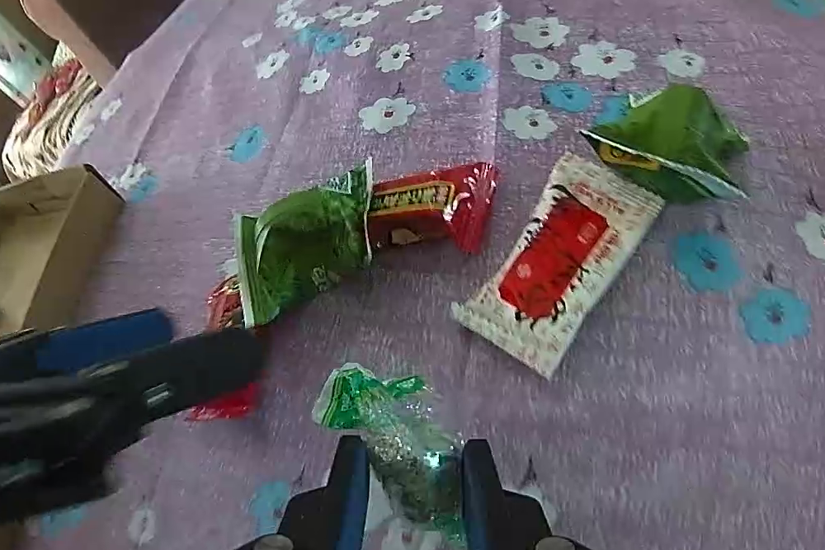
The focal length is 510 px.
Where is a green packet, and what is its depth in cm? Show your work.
Location: (298, 248)
Opposite edges: (287, 195), (328, 288)
Span in the image = sqrt((328 - 287)**2 + (288 - 195)**2) = 102 px
Physical span ~ 3.6 cm
Depth = focal length * physical span / span in the image = 510 * 3.6 / 102 = 18.0 cm
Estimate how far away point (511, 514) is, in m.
0.089
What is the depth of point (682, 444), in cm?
12.3
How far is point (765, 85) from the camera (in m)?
0.151
